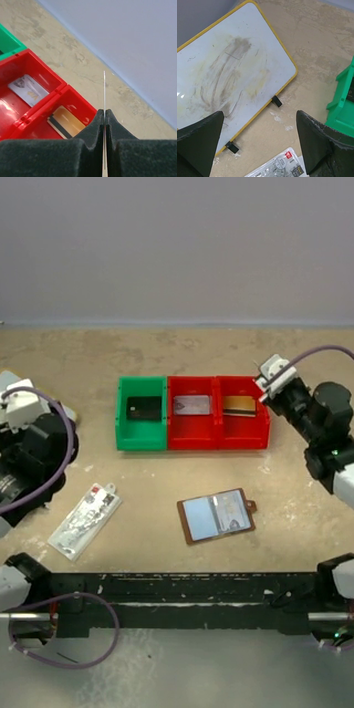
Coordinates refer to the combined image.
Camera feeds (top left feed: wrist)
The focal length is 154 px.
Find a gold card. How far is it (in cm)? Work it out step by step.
Pixel: (66, 121)
Endpoints: (57, 132), (73, 115)
Span in the image = √((73 - 57)² + (132 - 115)²) = 23 px
Physical span ≈ 6.0 cm
Distance from the camera = focal length · physical span / span in the image = 154 · 6.0 / 23 = 40.2 cm
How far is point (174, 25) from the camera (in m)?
0.422
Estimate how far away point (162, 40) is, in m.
0.458
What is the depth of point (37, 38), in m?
0.473
